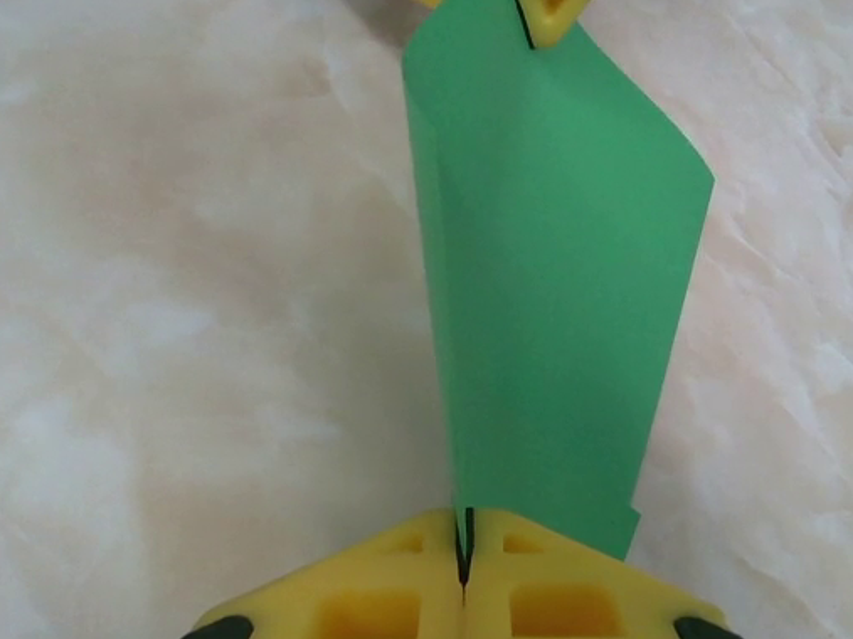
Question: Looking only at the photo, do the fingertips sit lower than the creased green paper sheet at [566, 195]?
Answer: Yes.

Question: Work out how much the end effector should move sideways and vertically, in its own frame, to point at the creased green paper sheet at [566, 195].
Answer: Go 2.0 centimetres right and 3.4 centimetres up.

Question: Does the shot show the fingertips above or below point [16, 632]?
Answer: In the shot, the fingertips are above point [16, 632].

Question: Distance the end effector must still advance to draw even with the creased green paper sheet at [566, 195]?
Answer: Close to 5.6 centimetres.

